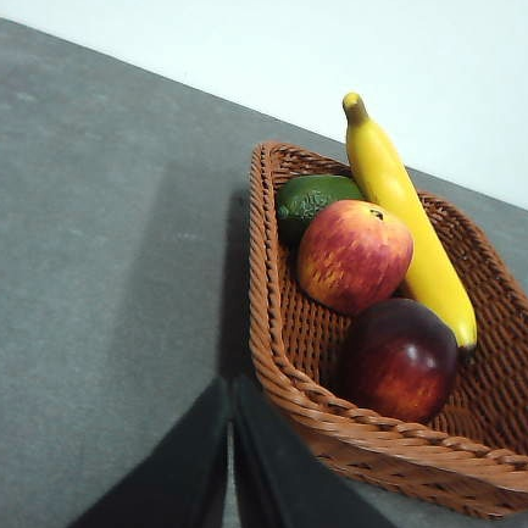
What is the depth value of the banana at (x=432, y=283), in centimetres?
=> 37.4 centimetres
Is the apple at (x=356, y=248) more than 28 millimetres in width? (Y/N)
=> Y
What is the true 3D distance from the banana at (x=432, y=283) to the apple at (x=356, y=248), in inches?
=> 3.0 inches
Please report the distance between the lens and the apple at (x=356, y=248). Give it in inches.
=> 13.1 inches
